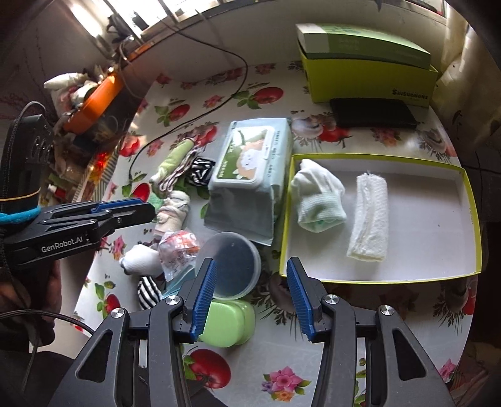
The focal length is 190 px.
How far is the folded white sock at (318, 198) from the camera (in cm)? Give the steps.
Physical size ≈ 8.0 cm
Edge pixels: (315, 162), (321, 232)
Apparent size = √((321 − 315)² + (232 − 162)²) = 70 px
Depth = focal length × physical size / apparent size = 190 × 8.0 / 70 = 21.7 cm
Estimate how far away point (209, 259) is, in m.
0.11
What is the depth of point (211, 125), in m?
0.38
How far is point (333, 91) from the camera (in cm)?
27.8
